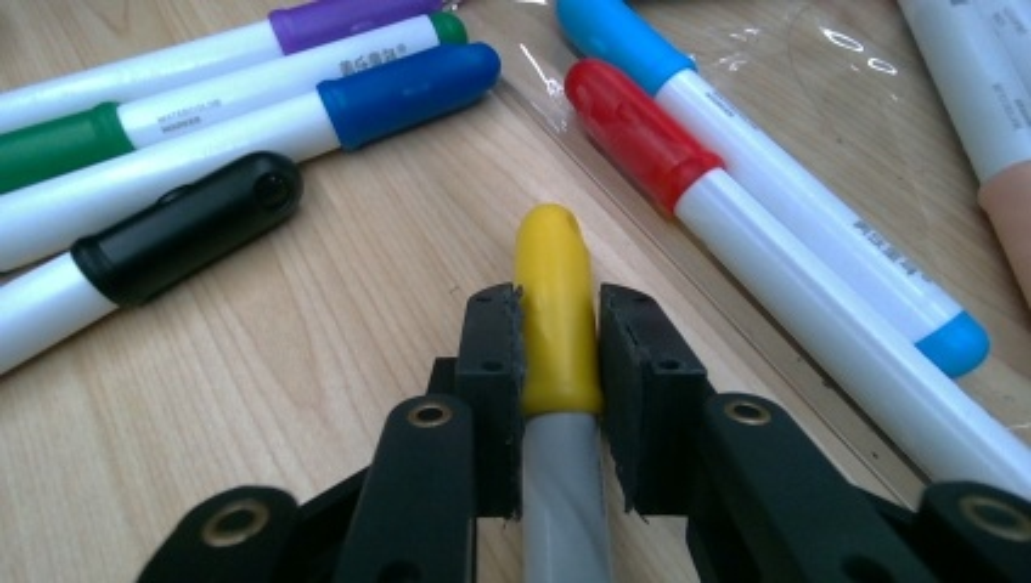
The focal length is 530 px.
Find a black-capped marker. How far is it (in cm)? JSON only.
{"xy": [122, 263], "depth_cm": 10.7}
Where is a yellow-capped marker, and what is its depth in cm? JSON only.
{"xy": [553, 261], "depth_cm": 9.8}
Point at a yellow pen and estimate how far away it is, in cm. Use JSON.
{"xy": [562, 494], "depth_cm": 7.6}
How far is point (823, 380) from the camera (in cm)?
11.1
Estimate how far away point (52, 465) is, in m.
0.102
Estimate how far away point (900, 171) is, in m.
0.137
